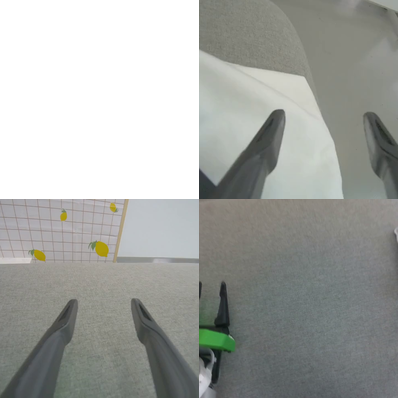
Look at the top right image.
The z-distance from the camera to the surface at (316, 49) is 81 centimetres.
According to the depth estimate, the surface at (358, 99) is 76 centimetres from the camera.
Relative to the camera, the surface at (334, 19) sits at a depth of 98 centimetres.
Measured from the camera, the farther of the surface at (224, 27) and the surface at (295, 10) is the surface at (295, 10).
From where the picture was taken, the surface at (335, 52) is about 85 centimetres away.
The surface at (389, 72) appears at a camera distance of 94 centimetres.
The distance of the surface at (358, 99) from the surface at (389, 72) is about 31 centimetres.
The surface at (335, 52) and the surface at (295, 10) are 27 centimetres apart.
